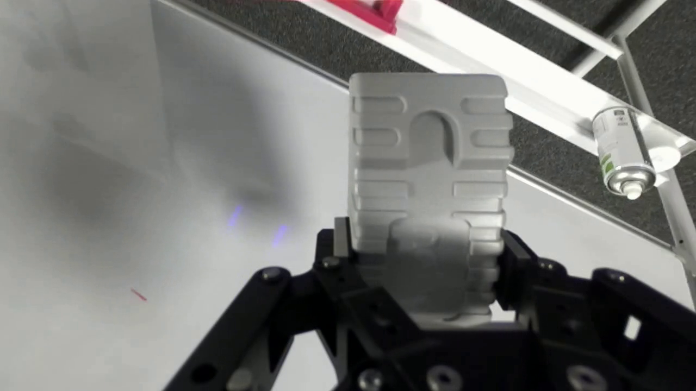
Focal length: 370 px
### So how far away from us is pixel column 496, row 270 in this picture? Reply in plain English.
Pixel column 496, row 270 appears at a camera distance of 14.1 cm.

### Please compute the straight-line distance between pixel column 47, row 83 and the pale eraser @ column 429, row 178. Reply in plain English.
Going straight from pixel column 47, row 83 to the pale eraser @ column 429, row 178 covers 45.1 cm.

### Measure pixel column 350, row 322 to pixel column 181, row 157, straight line. Reply in plain English.
A straight line from pixel column 350, row 322 to pixel column 181, row 157 would be 37.1 cm long.

### Estimate how far from the lens the pale eraser @ column 429, row 178 is. Reply in plain English.
The z-distance from the camera to the pale eraser @ column 429, row 178 is 13.4 cm.

### Distance of pixel column 666, row 99 from the lens? Reply in plain English.
The z-distance from the camera to pixel column 666, row 99 is 127.9 cm.

### I'd like to know the distance between pixel column 137, row 107 and pixel column 496, row 270. Reply in plain English.
The distance of pixel column 137, row 107 from pixel column 496, row 270 is about 42.1 cm.

### If I'm looking through this camera, how far away is pixel column 137, row 107? Reply in plain English.
From where the picture was taken, pixel column 137, row 107 is about 41.9 cm away.

### How far is pixel column 335, row 56 from me, looking through this camera? Reply in plain English.
From the lens, pixel column 335, row 56 is about 152.1 cm away.

